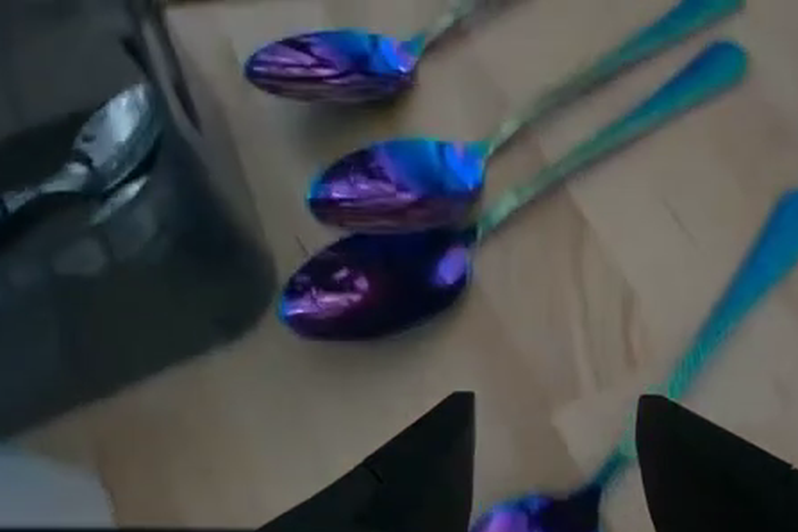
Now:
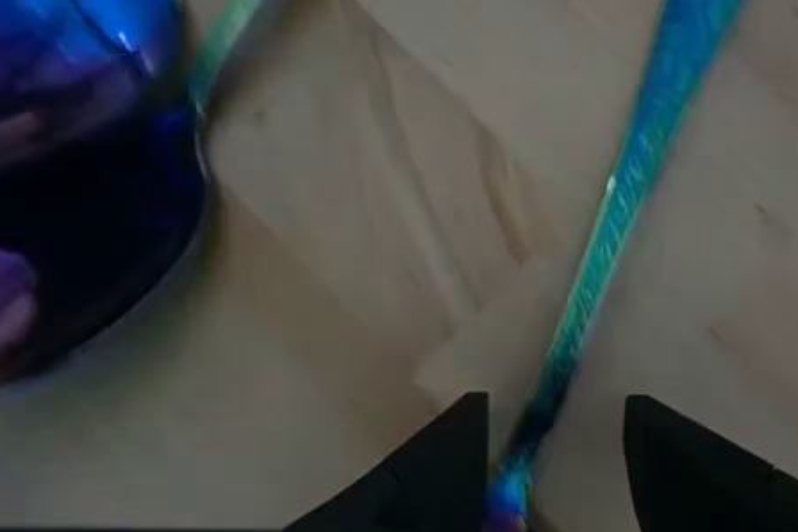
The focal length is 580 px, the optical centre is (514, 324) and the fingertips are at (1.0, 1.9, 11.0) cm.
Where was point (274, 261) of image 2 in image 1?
[490, 326]
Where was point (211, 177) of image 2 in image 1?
[471, 272]
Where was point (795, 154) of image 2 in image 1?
out of view
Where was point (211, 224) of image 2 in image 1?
[465, 296]
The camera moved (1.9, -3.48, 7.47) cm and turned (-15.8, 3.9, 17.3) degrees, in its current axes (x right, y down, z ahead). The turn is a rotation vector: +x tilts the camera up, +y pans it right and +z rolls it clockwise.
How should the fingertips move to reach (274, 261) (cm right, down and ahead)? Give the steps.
Same point in image 1: (490, 326)
Lens distortion: small
With the camera's turn undone = (490, 326) rotated by (15.8, -3.9, -17.3) degrees = (426, 178)
Parallax in x = 426 − 274 = 152 px
Pixels from centre = 426 − 514 = -88 px
Depth = (focal length × move right − pixels from centre × move ahead) / parallax = (580 × 1.9 − (-88) × 7.47) / 152 = (1102 − (-657.36)) / 152 = 1759.36 / 152 = 11.6 cm
Right of the camera = (x − centre x) × depth / focal length = (274 − 514) × 11.6 / 580 = -4.8 cm
Down from the camera = (y − centre y) × depth / focal length = (261 − 324) × 11.6 / 580 = -1.3 cm
Offset = (right, down, depth) − fingertips = (-4.8, -1.3, 11.6) − (1.0, 1.9, 11.0) = (-5.8, -3.2, 0.6) cm
Is that point where the fingertips would close? no
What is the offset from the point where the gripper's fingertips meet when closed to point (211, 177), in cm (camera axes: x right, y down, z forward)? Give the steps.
Same point in image 1: (471, 272)
Lens distortion: small
With the camera's turn undone = (471, 272) rotated by (15.8, -3.9, -17.3) degrees = (388, 127)
Parallax in x = 388 − 211 = 177 px
Pixels from centre = 388 − 514 = -126 px
Depth = (focal length × move right − pixels from centre × move ahead) / parallax = (580 × 1.9 − (-126) × 7.47) / 177 = (1102 − (-941.22)) / 177 = 2043.22 / 177 = 11.5 cm
Right of the camera = (x − centre x) × depth / focal length = (211 − 514) × 11.5 / 580 = -6.0 cm
Down from the camera = (y − centre y) × depth / focal length = (177 − 324) × 11.5 / 580 = -2.9 cm
Offset = (right, down, depth) − fingertips = (-6.0, -2.9, 11.5) − (1.0, 1.9, 11.0) = (-7.0, -4.8, 0.5) cm
Is that point where the fingertips would close? no
